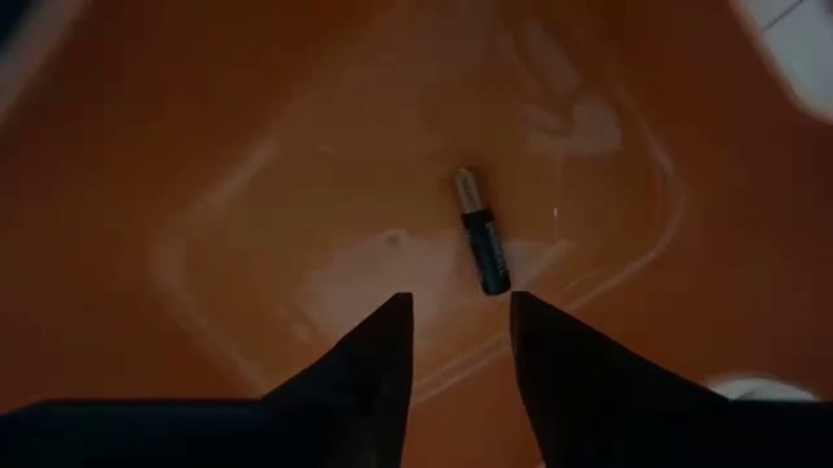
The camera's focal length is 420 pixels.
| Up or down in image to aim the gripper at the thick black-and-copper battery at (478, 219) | Up. |
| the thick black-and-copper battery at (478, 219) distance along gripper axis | 39 mm. |
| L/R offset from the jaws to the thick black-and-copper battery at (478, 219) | 9 mm to the right. |
